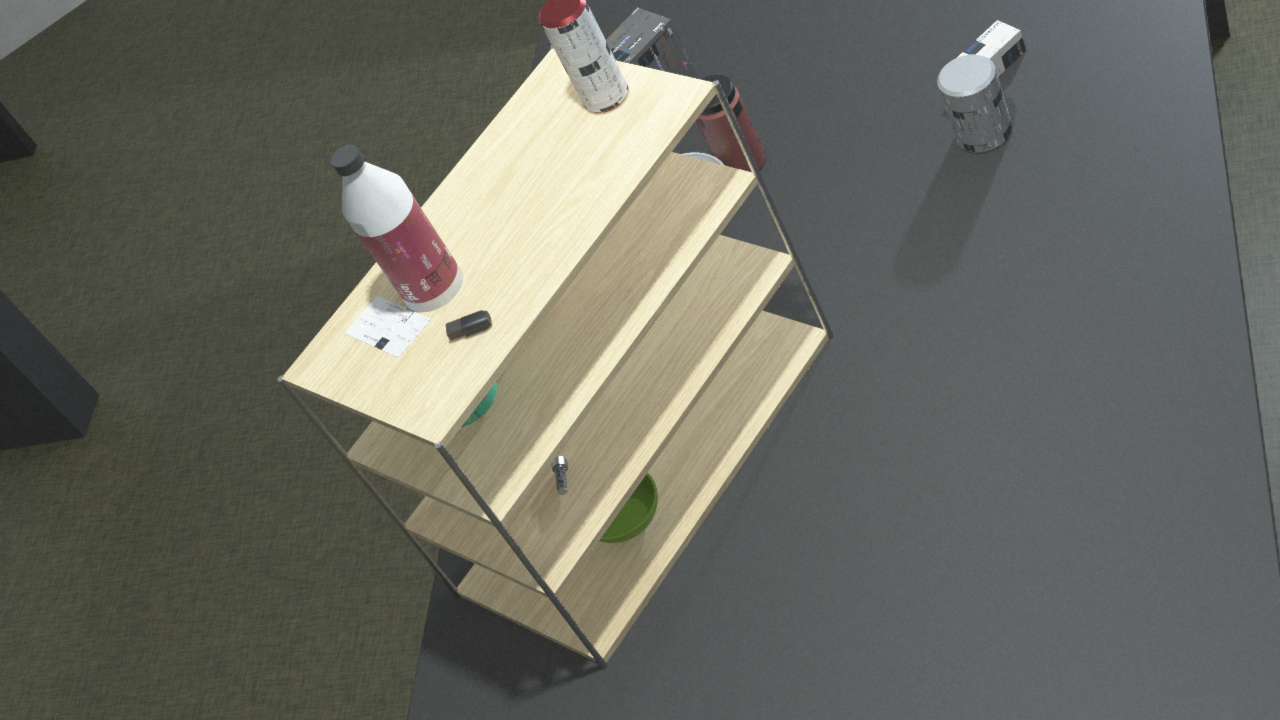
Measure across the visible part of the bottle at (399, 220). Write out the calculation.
Real size ≈ 6.6 cm
Endpoints: (364, 244), (420, 207)
Size in pixels = sqrt((420 - 364)^2 + (244 - 207)^2) = 67 px
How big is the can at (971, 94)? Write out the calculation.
Real size ≈ 12.5 cm
Endpoints: (960, 57), (989, 150)
Size in pixels = sqrt((989 - 960)^2 + (150 - 57)^2) = 97 px
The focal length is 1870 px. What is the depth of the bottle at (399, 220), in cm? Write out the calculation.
Distance = focal length * real size / size in pixels = 1870 * 6.6 / 67 = 184.2 cm
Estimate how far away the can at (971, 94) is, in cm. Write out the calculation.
Distance = focal length * real size / size in pixels = 1870 * 12.5 / 97 = 241.0 cm
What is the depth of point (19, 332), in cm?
382.6
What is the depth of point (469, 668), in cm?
218.9
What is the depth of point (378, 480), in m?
3.592
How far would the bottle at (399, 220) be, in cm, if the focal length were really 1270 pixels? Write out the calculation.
Distance = focal length * real size / size in pixels = 1270 * 6.6 / 67 = 125.1 cm
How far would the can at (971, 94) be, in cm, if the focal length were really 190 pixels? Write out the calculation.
Distance = focal length * real size / size in pixels = 190 * 12.5 / 97 = 24.5 cm
